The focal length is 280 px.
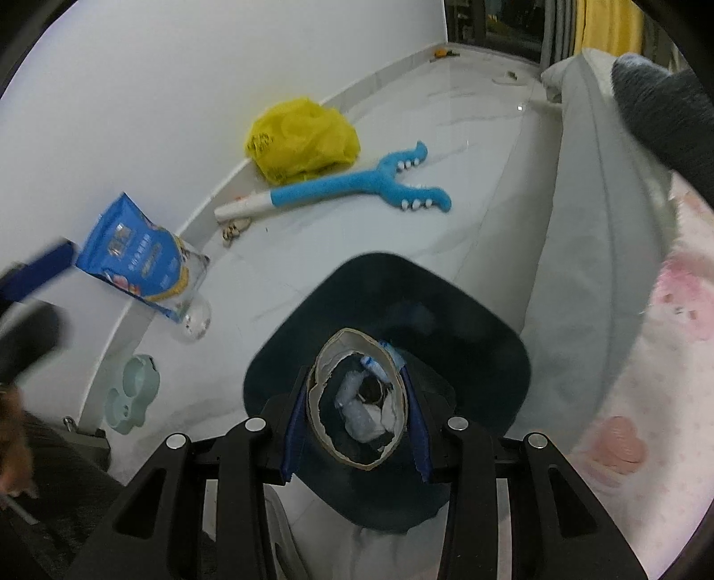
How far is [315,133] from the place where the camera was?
2.184 feet

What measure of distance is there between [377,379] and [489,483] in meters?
0.076

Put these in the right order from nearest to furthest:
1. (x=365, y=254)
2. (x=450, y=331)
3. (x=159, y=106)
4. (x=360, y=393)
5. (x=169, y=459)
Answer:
(x=169, y=459)
(x=360, y=393)
(x=365, y=254)
(x=450, y=331)
(x=159, y=106)

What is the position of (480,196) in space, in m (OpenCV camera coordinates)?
(0.328, -0.277, 0.634)

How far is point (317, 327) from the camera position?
0.305m

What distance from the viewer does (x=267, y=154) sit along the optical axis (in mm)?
679

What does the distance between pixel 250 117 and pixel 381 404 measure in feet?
2.949

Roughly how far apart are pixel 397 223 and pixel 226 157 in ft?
1.826

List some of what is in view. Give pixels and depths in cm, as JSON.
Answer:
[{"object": "cardboard tube", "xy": [357, 401], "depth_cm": 11.8}, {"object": "pale green dish", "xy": [133, 393], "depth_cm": 55.7}, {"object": "dark blue bin", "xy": [482, 348], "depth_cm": 27.4}]

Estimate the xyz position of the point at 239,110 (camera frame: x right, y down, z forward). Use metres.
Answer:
(-0.352, -0.575, 0.627)

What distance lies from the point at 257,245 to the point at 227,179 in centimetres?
26.1

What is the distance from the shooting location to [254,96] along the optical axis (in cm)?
63.2

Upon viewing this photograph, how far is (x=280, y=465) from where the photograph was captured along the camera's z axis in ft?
0.210

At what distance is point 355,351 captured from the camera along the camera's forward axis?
0.395 ft

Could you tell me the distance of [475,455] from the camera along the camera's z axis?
0.197 feet

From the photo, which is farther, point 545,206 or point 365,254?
point 545,206

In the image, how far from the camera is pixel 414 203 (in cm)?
63.2

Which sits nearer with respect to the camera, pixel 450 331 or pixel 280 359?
pixel 280 359
